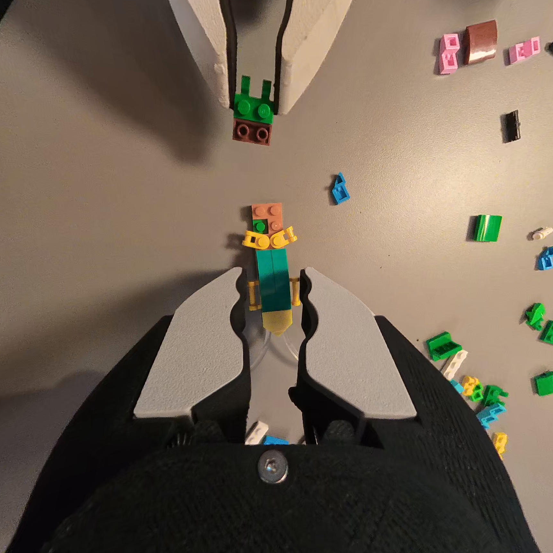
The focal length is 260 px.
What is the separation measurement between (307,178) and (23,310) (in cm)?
16.9

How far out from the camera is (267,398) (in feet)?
0.551

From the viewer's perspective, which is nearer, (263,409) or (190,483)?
(190,483)

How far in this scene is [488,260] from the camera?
0.569 feet

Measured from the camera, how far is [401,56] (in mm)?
144

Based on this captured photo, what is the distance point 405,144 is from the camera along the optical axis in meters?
0.152

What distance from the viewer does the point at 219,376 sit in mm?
69

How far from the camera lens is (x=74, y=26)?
12.1 cm

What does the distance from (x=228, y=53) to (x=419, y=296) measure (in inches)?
6.41

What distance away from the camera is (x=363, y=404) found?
0.207ft

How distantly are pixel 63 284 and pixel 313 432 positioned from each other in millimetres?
173

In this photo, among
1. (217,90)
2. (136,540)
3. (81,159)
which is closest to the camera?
(136,540)

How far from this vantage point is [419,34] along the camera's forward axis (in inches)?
5.63

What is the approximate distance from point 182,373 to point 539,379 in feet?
0.860

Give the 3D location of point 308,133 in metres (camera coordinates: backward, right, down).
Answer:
(-0.144, 0.017, -0.077)

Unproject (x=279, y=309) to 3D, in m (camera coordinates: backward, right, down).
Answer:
(-0.138, 0.002, 0.018)

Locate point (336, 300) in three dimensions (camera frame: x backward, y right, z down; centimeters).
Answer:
(-9.9, 2.3, 0.9)

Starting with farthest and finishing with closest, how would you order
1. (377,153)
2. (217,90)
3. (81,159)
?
1. (377,153)
2. (81,159)
3. (217,90)

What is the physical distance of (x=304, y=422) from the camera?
0.174 meters

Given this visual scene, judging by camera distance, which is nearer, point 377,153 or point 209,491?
point 209,491

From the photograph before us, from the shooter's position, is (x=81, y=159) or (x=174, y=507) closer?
(x=174, y=507)

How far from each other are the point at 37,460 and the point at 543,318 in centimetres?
35.0

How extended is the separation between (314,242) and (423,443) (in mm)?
114
